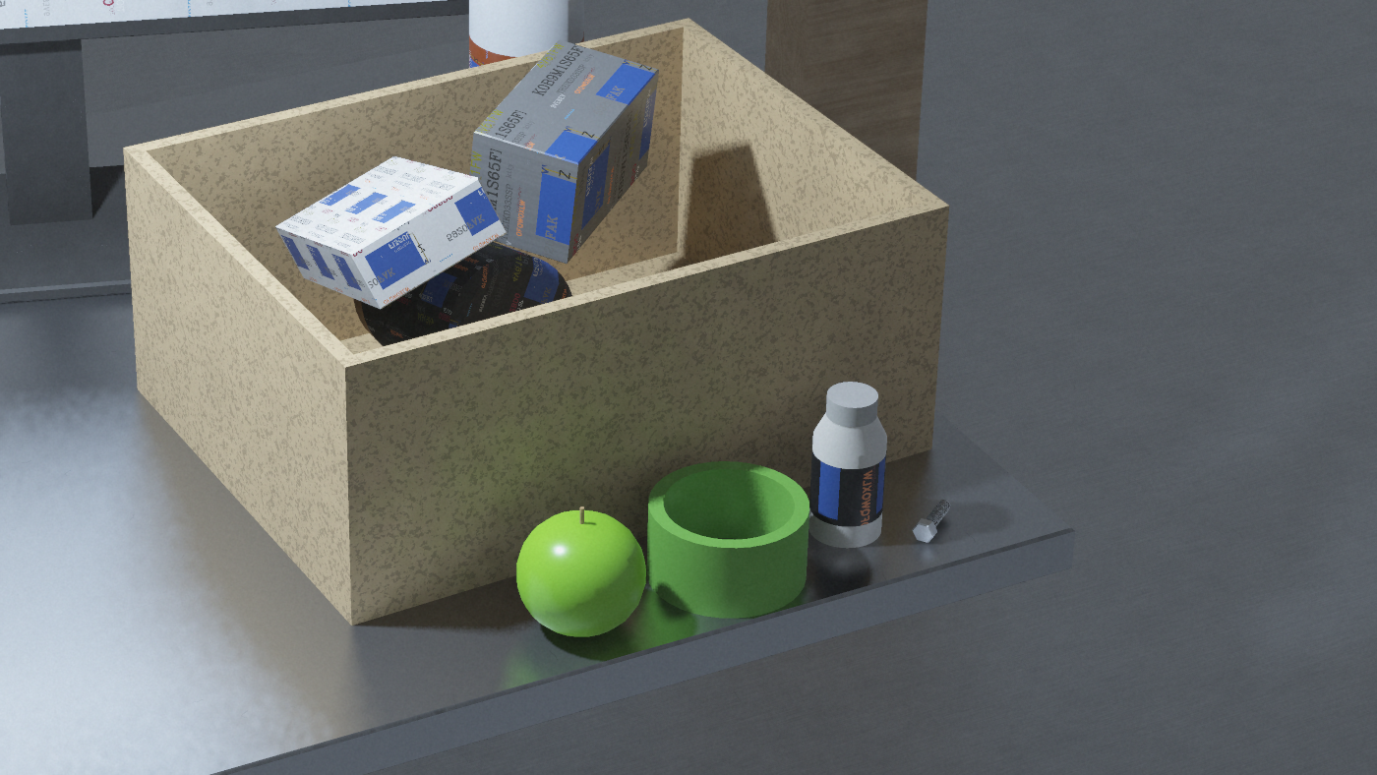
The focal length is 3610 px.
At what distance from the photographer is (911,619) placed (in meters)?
3.45

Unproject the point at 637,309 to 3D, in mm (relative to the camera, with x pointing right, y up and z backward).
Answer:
(-29, 45, -2055)

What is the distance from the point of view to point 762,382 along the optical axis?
2132 mm

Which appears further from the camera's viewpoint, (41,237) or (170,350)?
(41,237)

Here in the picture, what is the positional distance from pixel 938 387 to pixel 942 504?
1.67 metres

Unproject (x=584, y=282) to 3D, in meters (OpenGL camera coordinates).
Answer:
(-0.069, 0.070, -2.398)

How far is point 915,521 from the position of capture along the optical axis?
2160 millimetres

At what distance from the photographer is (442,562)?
206.4cm

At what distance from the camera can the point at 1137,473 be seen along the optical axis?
3691mm

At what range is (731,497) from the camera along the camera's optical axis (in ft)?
6.97

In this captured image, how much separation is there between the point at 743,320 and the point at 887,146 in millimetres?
1967

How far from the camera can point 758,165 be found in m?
2.31

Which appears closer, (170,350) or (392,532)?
(392,532)

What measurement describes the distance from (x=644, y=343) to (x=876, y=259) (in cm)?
16.0

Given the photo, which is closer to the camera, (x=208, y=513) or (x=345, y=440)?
(x=345, y=440)

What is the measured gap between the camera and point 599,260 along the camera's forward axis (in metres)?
2.40

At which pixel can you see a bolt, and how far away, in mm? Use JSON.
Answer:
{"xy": [930, 522], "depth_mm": 2136}

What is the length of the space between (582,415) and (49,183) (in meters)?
0.53
